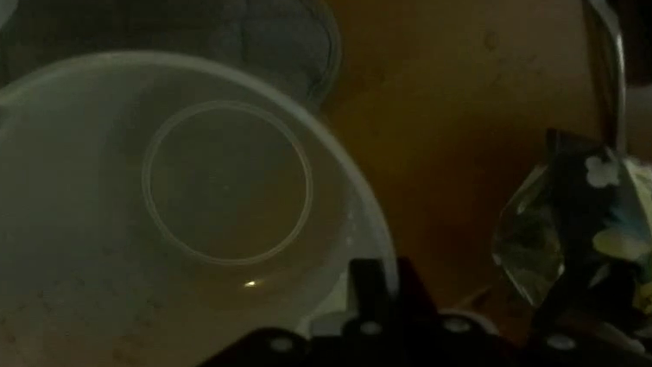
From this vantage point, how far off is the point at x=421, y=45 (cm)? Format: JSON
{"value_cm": 34.5}
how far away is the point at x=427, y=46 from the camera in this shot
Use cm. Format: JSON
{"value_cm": 34.7}
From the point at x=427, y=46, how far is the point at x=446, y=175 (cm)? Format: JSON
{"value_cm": 7.5}
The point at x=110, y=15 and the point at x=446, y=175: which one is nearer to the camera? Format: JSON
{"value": "point at x=110, y=15"}
